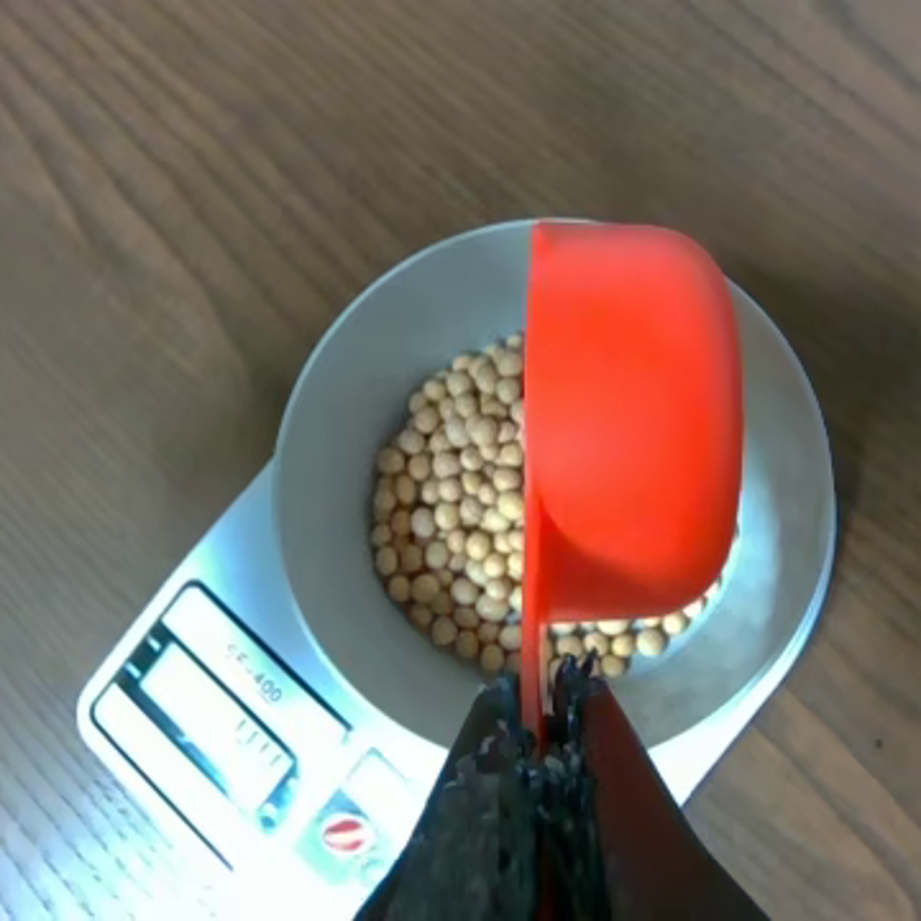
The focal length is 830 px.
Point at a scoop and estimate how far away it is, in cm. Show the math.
Position in the image: (633, 425)
Edge pixels: (529, 480), (739, 482)
Size in pixels = √((739 − 529)² + (482 − 480)²) = 210 px
True size ≈ 2.5 cm
Distance from the camera = focal length × true size / size in pixels = 830 × 2.5 / 210 = 9.9 cm
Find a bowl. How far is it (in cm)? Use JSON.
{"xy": [443, 303], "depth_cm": 20.1}
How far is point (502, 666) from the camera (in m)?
0.208
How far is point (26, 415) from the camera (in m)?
0.285
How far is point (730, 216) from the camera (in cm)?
27.1
